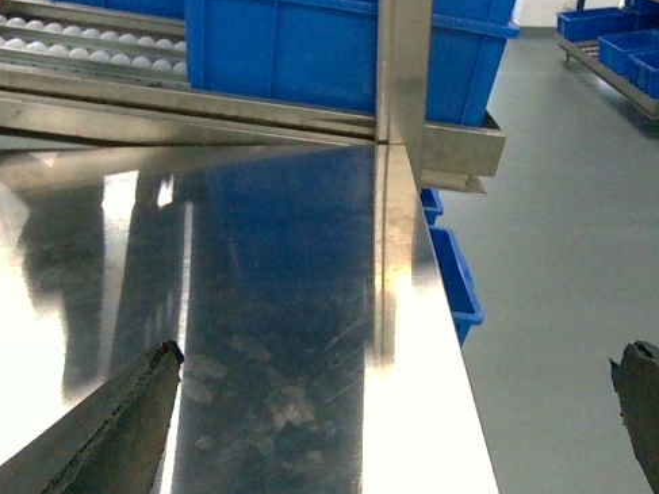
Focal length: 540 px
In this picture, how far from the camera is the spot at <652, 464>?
Maybe 3.5 inches.

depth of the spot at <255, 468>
I'd say 12.5 inches.

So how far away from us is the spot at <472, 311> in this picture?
About 44.6 inches.

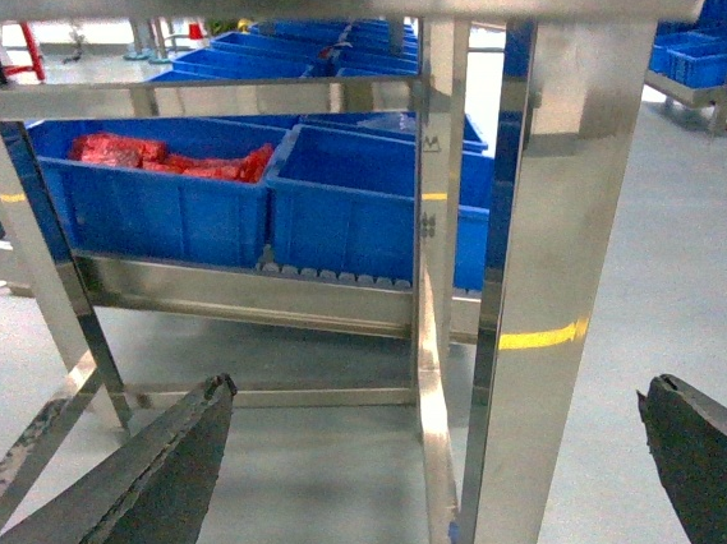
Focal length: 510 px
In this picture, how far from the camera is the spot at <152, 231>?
Maybe 36.7 inches.

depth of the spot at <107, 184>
I'd say 34.7 inches.

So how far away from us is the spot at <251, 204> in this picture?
About 35.2 inches.

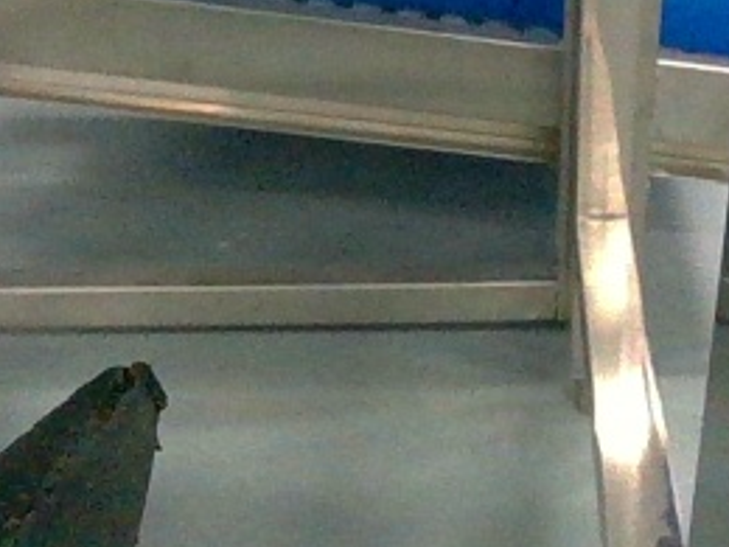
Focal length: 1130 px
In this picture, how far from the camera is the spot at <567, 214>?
Maybe 32.3 inches.

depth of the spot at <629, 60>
I'd say 28.4 inches.

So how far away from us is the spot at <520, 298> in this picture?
About 37.2 inches.

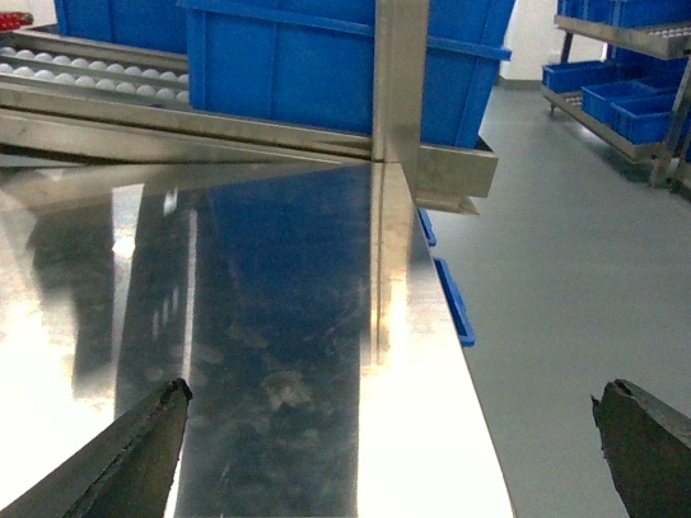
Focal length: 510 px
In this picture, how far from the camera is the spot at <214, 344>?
Maybe 14.4 inches.

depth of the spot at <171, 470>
I'd say 3.7 inches.

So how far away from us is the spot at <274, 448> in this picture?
About 11.1 inches.

